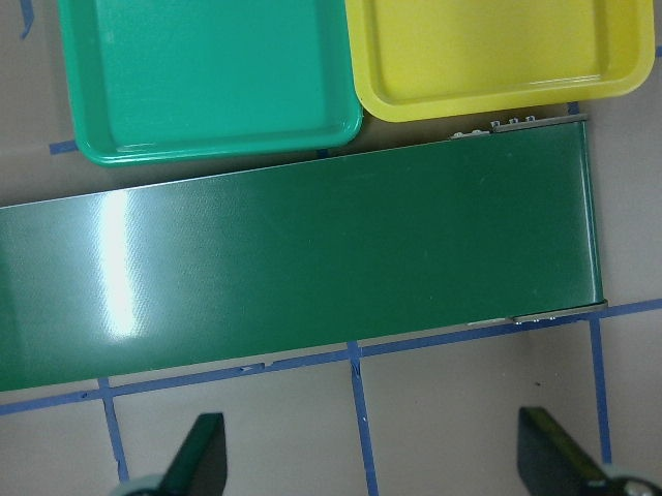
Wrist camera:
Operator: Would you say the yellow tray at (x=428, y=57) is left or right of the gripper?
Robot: Right for the yellow tray at (x=428, y=57).
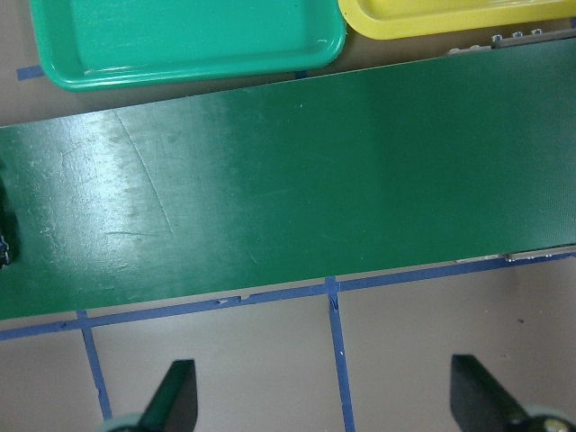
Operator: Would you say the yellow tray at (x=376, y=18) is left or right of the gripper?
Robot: Right for the yellow tray at (x=376, y=18).
